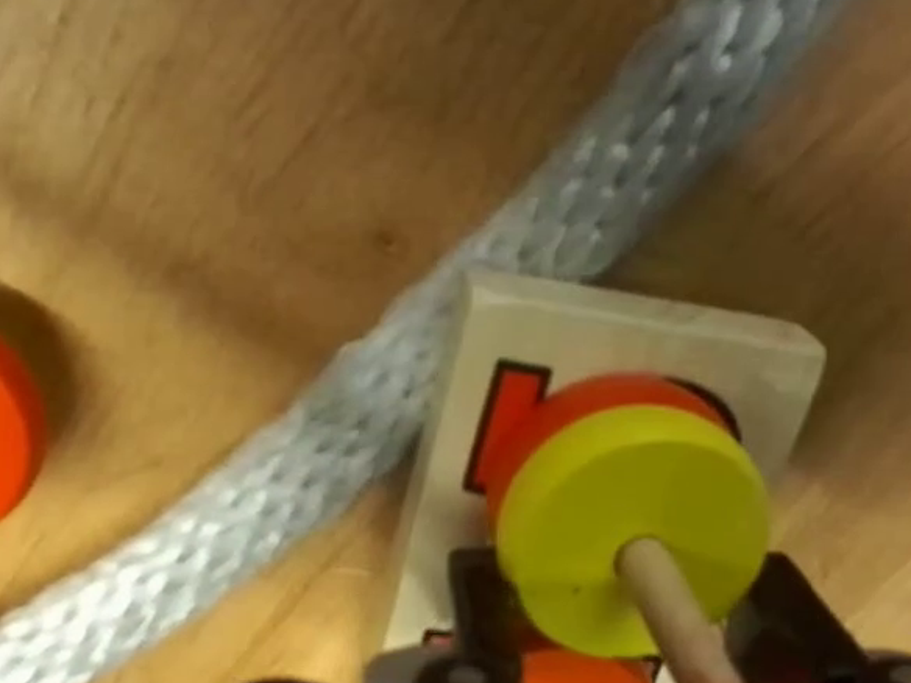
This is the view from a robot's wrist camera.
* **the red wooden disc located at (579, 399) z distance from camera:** 15.8 cm
